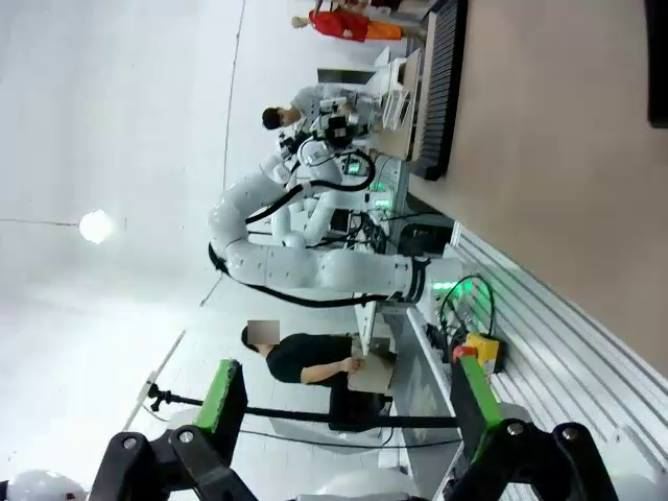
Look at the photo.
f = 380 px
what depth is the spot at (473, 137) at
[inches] 26 inches
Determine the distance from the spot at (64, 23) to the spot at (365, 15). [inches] 189 inches
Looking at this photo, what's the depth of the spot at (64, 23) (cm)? 400 centimetres
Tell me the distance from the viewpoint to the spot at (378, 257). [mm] 1000 millimetres
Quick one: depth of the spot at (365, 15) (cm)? 402 centimetres
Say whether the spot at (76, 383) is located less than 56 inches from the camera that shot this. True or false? false
